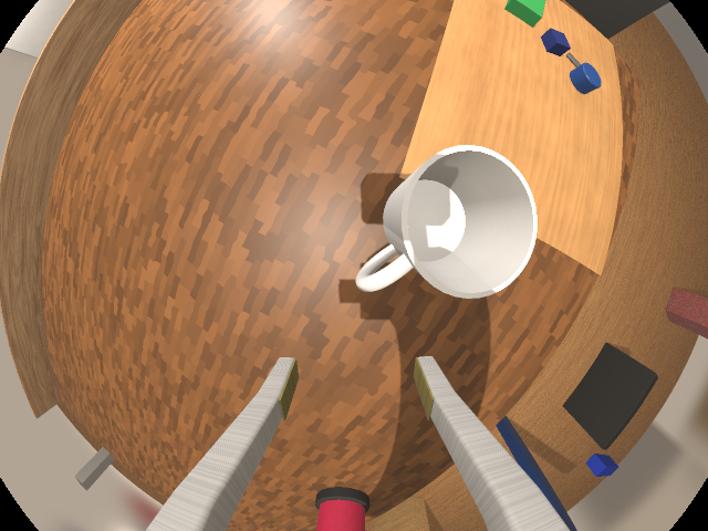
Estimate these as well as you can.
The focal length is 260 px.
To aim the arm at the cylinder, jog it 0.283 m to the right and 0.262 m up.
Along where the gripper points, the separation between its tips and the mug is 0.124 m.
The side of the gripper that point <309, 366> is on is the left.
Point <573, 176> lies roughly 0.313 m from the fingertips.
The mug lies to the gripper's right.
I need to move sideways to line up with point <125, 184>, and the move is 0.300 m to the left.
